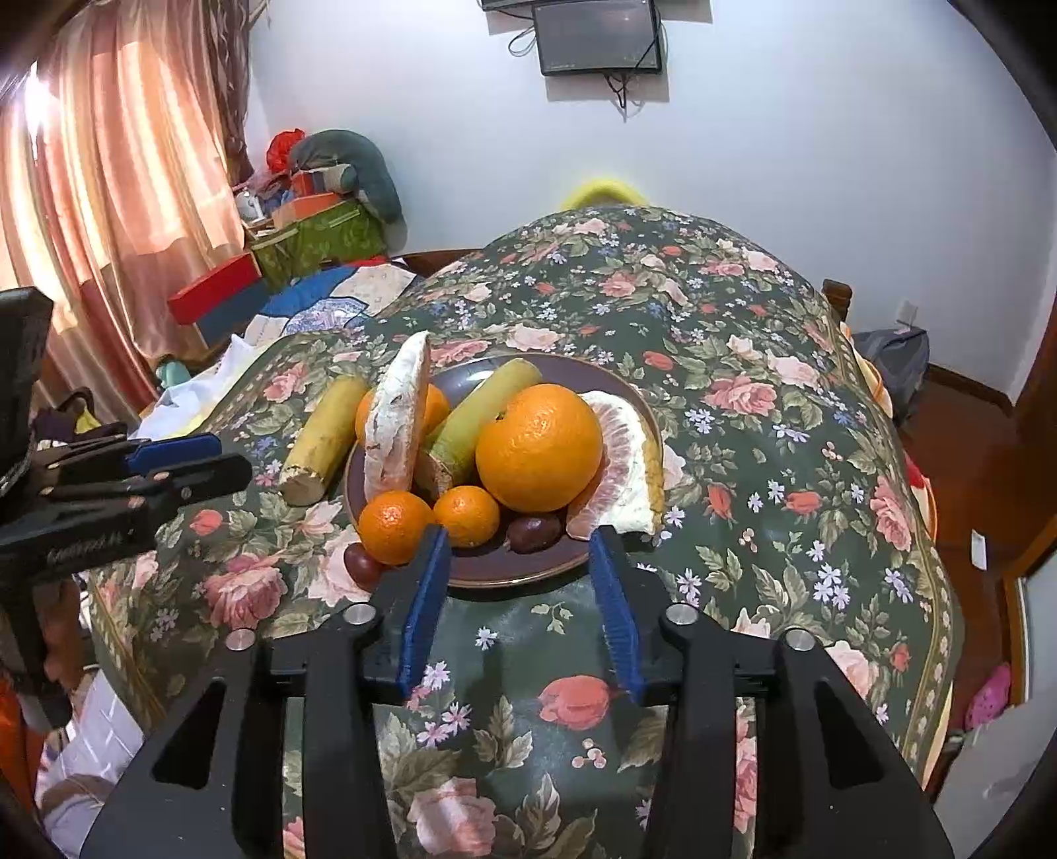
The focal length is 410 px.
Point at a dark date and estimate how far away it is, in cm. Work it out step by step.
Pixel: (534, 532)
Edge pixels: (507, 537), (563, 529)
Size in the image = √((563 − 507)² + (537 − 529)²) = 57 px
Real size ≈ 2.8 cm
Distance from the camera = focal length × real size ÷ size in the image = 410 × 2.8 ÷ 57 = 20.1 cm
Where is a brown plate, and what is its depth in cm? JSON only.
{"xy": [522, 572], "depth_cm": 17.9}
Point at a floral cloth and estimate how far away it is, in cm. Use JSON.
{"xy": [760, 463], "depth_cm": 23.0}
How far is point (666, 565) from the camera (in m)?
0.184
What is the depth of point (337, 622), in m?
0.072
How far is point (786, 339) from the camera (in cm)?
35.6
